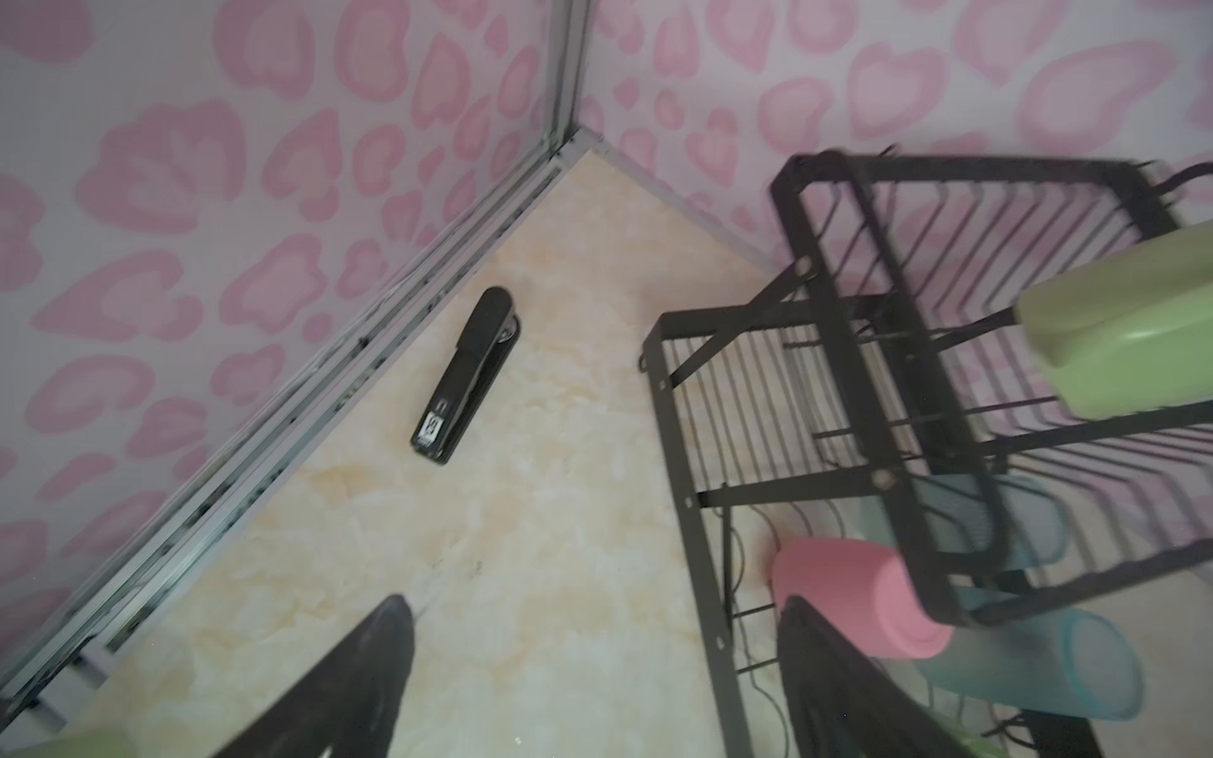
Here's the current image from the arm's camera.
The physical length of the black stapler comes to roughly 14.5 cm.
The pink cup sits 28.9 cm from the camera.
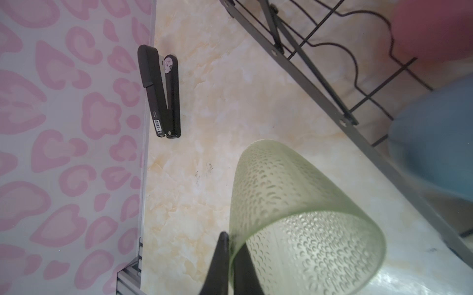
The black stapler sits 29.1 cm from the camera.
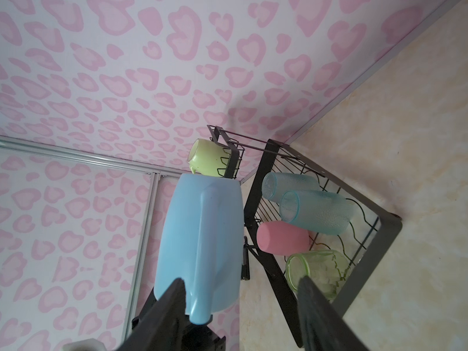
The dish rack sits 28.2 cm from the camera.
